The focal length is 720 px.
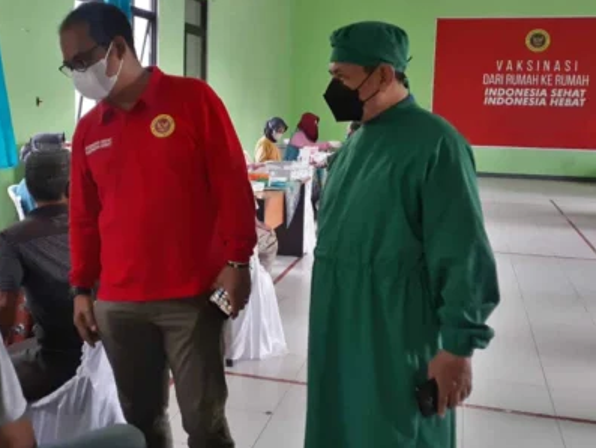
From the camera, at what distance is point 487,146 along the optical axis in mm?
12671

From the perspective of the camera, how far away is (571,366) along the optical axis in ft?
12.7

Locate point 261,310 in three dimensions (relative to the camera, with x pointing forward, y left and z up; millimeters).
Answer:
(3688, 187, -437)

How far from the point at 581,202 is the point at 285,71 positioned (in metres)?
5.37

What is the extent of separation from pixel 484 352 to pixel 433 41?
370 inches

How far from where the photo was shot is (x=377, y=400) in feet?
5.53

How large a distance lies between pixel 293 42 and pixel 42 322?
1152cm

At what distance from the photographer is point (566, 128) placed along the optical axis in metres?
12.4

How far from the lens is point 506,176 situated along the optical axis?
503 inches

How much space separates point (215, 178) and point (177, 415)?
59.0 inches

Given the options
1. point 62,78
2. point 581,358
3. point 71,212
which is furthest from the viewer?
point 62,78

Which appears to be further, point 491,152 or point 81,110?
point 491,152

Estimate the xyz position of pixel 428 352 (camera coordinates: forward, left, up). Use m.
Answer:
(1.67, -0.29, -0.29)

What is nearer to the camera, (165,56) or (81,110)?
(81,110)

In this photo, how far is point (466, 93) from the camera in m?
12.5

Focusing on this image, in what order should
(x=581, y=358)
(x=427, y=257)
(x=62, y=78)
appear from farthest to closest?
(x=62, y=78), (x=581, y=358), (x=427, y=257)

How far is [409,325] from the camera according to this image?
5.38 feet

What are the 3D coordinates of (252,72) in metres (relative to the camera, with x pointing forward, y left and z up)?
(10.53, 0.67, 2.24)

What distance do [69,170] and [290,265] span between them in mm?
3812

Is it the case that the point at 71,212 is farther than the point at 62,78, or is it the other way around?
the point at 62,78

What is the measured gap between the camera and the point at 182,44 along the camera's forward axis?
7.65 m

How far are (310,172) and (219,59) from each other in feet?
11.5

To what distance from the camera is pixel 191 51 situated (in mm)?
8252
